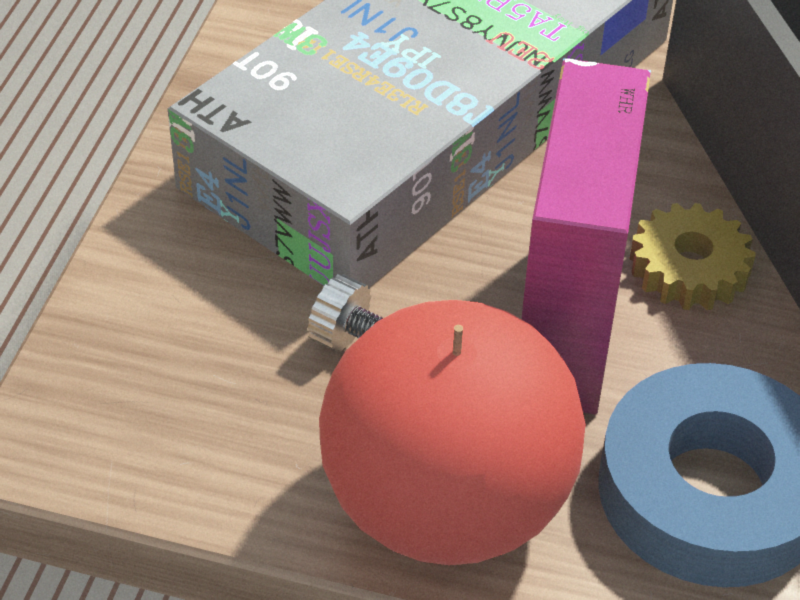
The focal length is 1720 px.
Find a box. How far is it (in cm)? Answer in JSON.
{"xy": [585, 216], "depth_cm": 48.9}
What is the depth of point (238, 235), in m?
0.599
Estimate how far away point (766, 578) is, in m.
0.506
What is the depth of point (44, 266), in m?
1.730
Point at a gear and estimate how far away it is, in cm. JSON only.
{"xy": [686, 273], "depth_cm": 57.7}
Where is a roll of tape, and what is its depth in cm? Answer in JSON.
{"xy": [687, 513], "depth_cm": 50.0}
